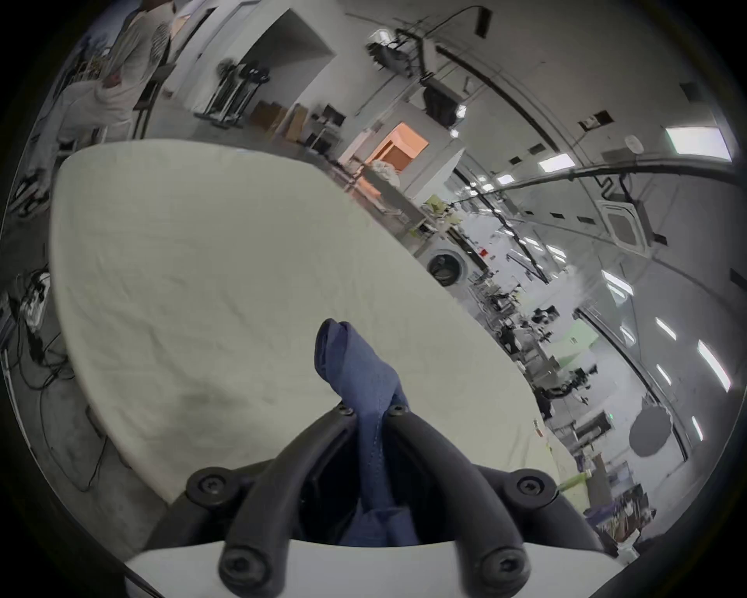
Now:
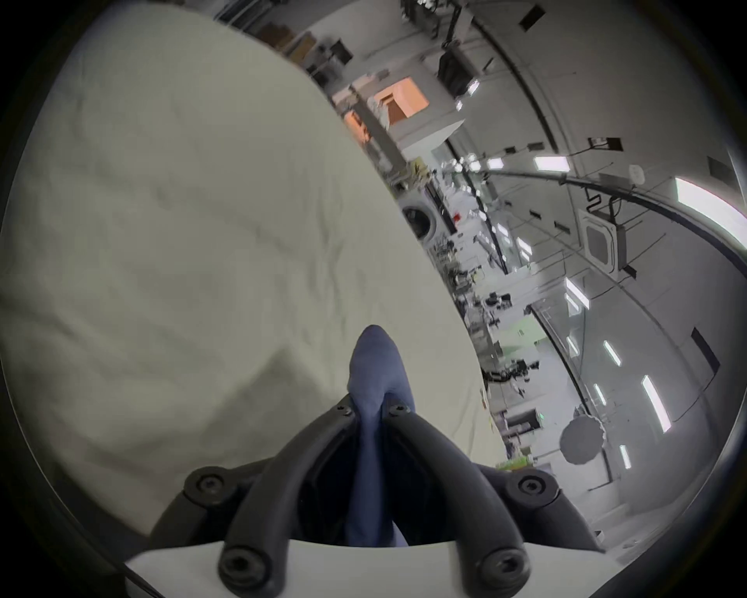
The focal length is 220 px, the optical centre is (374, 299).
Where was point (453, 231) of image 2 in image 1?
[483, 267]
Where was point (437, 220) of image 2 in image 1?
[465, 260]
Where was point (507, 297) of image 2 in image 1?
[552, 309]
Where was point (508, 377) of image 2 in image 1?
[569, 389]
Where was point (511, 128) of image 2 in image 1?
[508, 140]
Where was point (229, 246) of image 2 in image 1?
[321, 410]
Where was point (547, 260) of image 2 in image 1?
[581, 258]
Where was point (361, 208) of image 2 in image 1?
[395, 307]
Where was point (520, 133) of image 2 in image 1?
[518, 142]
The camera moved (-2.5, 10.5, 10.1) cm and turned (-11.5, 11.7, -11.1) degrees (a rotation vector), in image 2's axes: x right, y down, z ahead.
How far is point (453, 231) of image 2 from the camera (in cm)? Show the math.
Match in image 1: (483, 267)
Lens distortion: too large to triangulate
Depth ≈ 205.3 cm
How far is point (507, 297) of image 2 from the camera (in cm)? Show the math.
Match in image 1: (552, 309)
Lens distortion: too large to triangulate
Depth ≈ 477.0 cm
